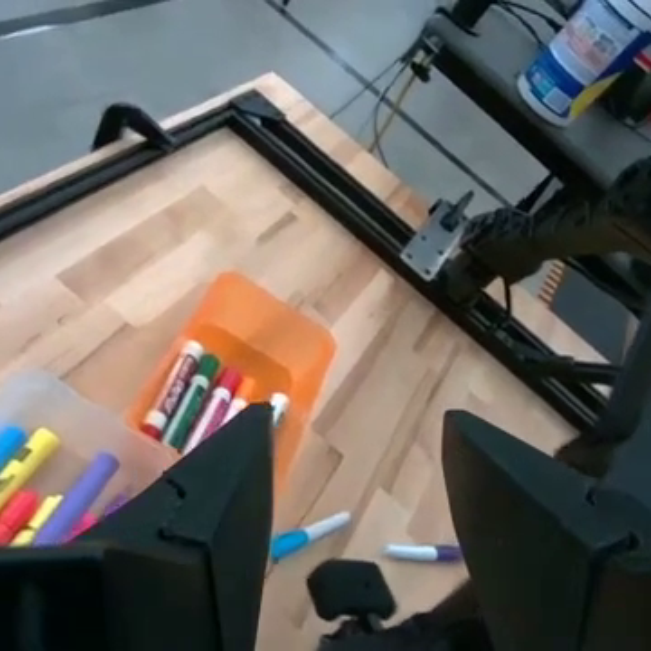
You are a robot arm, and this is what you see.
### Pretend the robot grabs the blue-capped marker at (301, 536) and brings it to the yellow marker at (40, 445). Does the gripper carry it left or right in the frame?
Left.

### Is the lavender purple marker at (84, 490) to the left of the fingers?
Yep.

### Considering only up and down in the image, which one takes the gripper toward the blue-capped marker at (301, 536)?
Down.

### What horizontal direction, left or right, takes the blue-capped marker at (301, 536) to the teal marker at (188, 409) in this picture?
Left.

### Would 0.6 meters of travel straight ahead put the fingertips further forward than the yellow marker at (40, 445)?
Yep.

